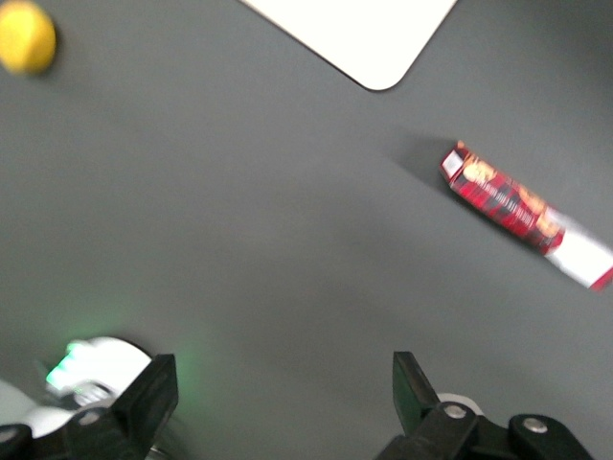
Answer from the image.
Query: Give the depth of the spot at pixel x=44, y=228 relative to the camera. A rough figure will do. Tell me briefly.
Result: The distance from the camera to the spot at pixel x=44, y=228 is 58 cm.
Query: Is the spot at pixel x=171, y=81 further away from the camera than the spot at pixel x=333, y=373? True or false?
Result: False
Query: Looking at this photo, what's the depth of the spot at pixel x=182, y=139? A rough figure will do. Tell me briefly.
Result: The spot at pixel x=182, y=139 has a depth from the camera of 52 cm.
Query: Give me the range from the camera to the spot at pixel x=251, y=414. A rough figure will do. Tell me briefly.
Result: In this image, the depth of the spot at pixel x=251, y=414 is roughly 65 cm.
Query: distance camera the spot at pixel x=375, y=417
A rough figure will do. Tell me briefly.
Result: The spot at pixel x=375, y=417 lies at roughly 63 cm from the camera.
